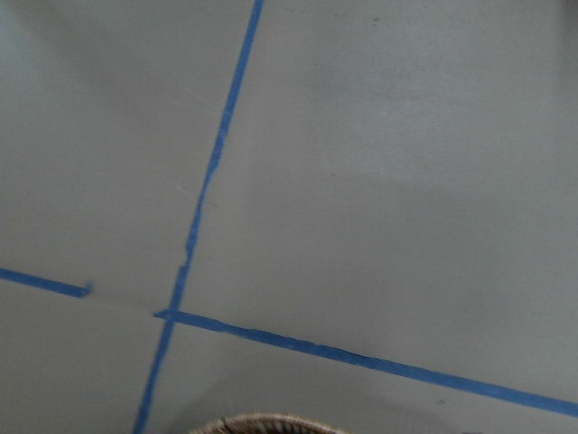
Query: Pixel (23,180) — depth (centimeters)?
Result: About 43.5 centimeters.
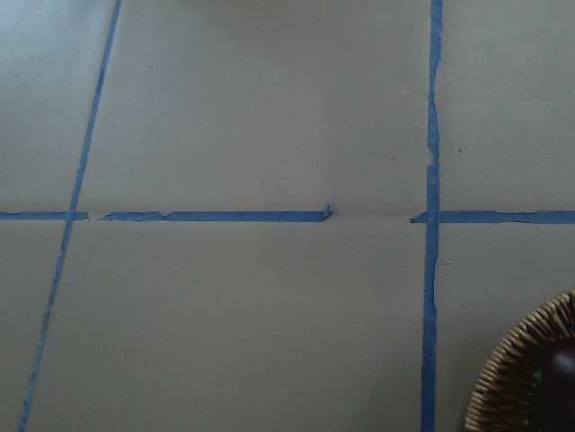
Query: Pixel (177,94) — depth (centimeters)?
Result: About 47.5 centimeters.
